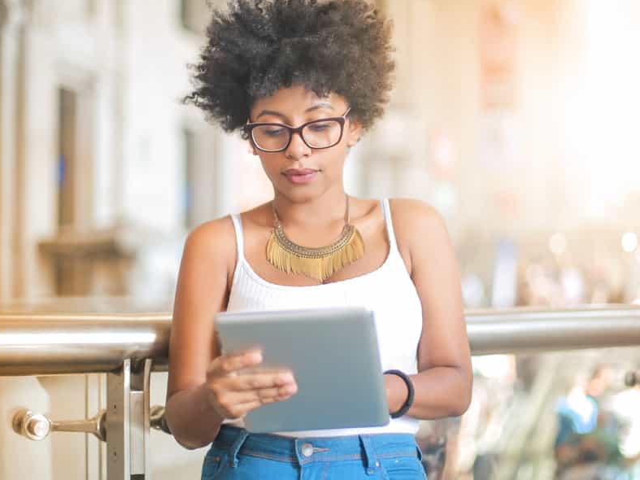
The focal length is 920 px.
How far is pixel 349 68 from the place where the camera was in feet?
5.34

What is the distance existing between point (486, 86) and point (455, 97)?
4.97 feet

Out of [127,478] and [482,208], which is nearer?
[127,478]

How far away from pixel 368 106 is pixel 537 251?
1609 centimetres

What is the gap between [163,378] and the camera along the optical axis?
1610 mm

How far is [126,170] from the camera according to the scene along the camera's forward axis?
898cm

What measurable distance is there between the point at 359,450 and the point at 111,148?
777 centimetres

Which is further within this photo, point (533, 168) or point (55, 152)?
point (533, 168)

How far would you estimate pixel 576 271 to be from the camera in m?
15.9

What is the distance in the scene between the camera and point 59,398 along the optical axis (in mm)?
1482

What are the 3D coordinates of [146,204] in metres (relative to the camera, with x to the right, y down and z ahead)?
(-1.73, -0.35, 9.27)

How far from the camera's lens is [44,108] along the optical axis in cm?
820

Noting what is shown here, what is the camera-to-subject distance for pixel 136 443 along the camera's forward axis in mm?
1475

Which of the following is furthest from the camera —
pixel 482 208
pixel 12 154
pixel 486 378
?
pixel 482 208

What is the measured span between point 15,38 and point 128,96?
140cm

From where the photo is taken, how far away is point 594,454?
2.52 metres

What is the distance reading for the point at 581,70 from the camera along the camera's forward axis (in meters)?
18.8

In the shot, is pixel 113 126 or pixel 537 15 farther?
pixel 537 15

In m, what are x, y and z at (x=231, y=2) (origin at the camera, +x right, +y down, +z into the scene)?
(-0.17, -0.45, 1.75)

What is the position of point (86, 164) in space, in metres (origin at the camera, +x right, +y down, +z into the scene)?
(-2.15, -0.69, 8.57)

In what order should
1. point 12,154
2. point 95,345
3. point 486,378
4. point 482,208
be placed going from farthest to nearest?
point 482,208
point 12,154
point 486,378
point 95,345

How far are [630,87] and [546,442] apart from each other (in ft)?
56.8

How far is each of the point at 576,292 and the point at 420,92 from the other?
438 centimetres
